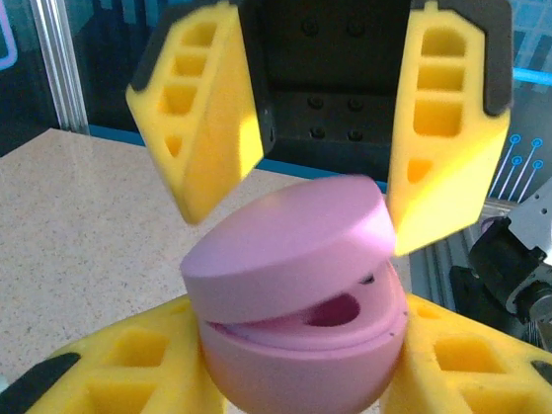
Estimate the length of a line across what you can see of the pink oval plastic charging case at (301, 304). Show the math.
Real size ≈ 3.9 cm
Edges: (199, 332), (398, 279)
Size in pixels = sqrt((398 - 199)^2 + (332 - 279)^2) = 206 px
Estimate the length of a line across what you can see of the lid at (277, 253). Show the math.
Real size ≈ 3.8 cm
Edges: (186, 284), (389, 216)
Size in pixels = sqrt((389 - 186)^2 + (284 - 216)^2) = 214 px
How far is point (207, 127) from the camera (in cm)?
9.9
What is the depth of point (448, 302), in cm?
49.9
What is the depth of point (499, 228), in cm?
39.8
